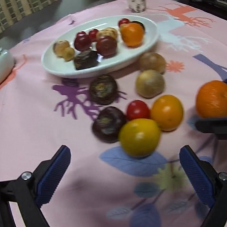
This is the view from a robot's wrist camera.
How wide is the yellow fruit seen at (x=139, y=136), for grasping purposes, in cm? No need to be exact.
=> ~4 centimetres
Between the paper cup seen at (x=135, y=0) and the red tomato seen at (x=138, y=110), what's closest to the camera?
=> the red tomato
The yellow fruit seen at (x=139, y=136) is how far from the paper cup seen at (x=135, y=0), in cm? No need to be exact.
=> ~42 centimetres
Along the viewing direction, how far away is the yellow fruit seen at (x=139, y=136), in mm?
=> ~127 millimetres
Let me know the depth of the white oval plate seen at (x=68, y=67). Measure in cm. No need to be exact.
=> ~26 centimetres
